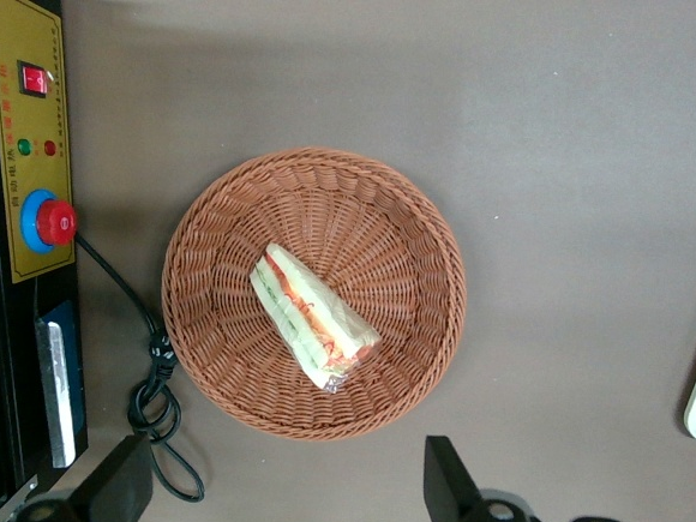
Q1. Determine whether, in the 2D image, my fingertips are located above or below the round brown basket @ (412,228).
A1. The fingertips appear below the round brown basket @ (412,228) in the 2D image.

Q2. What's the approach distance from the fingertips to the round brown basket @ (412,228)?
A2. For the fingertips to be even with the round brown basket @ (412,228), the arm must advance 0.303 metres.

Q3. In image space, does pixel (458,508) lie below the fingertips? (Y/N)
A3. Y.

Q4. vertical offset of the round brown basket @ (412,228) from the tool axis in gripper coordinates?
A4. In the gripper frame, the vertical correction needed to align with the round brown basket @ (412,228) is 0.067 metres up.

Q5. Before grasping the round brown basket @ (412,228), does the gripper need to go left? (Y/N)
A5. N

